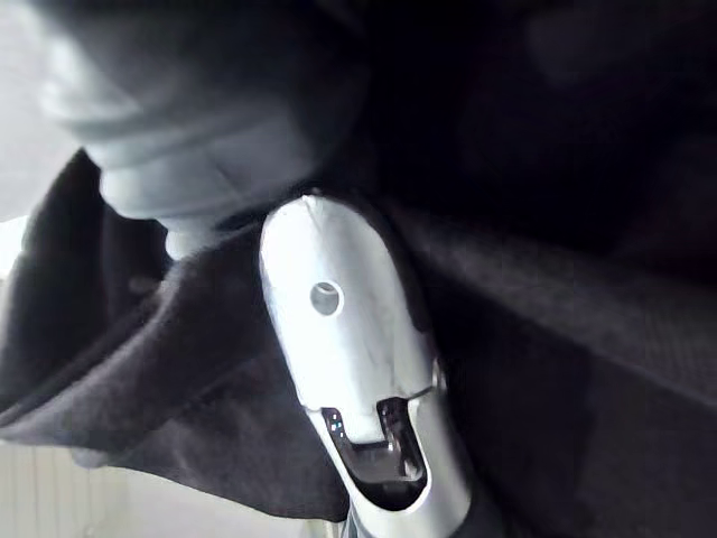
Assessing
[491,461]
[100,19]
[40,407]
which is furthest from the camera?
[491,461]

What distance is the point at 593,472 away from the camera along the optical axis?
93 millimetres

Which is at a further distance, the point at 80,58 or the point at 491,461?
the point at 491,461

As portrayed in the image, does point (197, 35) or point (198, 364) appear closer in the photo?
point (197, 35)

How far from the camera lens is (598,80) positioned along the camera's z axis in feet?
0.25

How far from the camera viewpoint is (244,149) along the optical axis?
7.9 cm

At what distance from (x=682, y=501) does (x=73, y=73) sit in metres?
0.17

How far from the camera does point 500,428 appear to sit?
4.29 inches

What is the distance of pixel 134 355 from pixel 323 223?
0.05 meters

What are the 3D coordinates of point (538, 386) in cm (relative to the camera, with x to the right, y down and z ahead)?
(6.0, 3.3, 10.6)

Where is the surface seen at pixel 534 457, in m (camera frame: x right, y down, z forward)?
(0.055, 0.052, 0.099)

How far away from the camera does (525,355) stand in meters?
0.10

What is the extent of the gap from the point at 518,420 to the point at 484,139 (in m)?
0.09

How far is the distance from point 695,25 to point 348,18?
6.6 centimetres

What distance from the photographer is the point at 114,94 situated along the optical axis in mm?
73

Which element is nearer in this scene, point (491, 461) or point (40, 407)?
point (40, 407)

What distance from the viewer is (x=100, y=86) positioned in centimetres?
7.3

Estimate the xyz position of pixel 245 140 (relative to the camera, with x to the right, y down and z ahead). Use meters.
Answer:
(-0.024, -0.032, 0.077)

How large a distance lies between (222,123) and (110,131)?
0.03 meters

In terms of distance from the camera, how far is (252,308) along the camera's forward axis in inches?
3.51

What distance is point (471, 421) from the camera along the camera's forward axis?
112 mm

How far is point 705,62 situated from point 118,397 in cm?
14.6

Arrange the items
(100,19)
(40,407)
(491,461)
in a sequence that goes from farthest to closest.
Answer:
(491,461), (40,407), (100,19)
